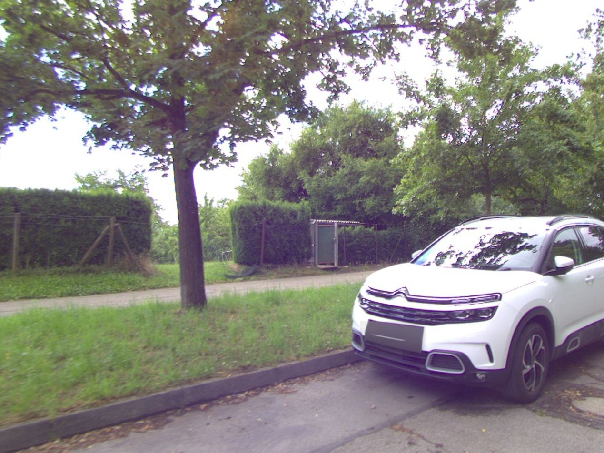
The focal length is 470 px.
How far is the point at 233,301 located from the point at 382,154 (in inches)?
670

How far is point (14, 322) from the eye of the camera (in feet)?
19.2

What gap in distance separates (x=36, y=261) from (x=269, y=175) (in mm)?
14600

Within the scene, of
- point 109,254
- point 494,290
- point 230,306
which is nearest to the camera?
point 494,290

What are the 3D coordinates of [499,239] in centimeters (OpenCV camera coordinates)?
(261, 17, 619)

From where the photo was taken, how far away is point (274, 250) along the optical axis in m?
16.9

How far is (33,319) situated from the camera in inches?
235

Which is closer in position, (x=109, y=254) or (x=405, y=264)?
(x=405, y=264)

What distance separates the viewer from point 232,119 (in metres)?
5.26

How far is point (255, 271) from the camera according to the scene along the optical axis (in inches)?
629

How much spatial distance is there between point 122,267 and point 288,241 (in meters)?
5.96

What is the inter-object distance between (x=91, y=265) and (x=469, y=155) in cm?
1051

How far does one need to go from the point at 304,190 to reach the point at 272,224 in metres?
11.6

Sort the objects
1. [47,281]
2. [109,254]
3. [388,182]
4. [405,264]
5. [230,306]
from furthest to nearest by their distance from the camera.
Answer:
[388,182] → [109,254] → [47,281] → [230,306] → [405,264]

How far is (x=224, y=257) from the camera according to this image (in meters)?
15.5

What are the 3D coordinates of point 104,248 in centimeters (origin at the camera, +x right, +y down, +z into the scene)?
(-570, 61, 1381)

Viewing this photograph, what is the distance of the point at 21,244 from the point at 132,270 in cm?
280

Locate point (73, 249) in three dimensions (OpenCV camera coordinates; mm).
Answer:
(-6337, 626, 13288)

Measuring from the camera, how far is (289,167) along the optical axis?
82.2ft

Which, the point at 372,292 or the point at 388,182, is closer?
the point at 372,292

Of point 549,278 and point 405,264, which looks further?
point 405,264

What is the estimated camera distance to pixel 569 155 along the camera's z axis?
11672 mm

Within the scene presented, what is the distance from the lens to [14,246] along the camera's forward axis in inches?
471
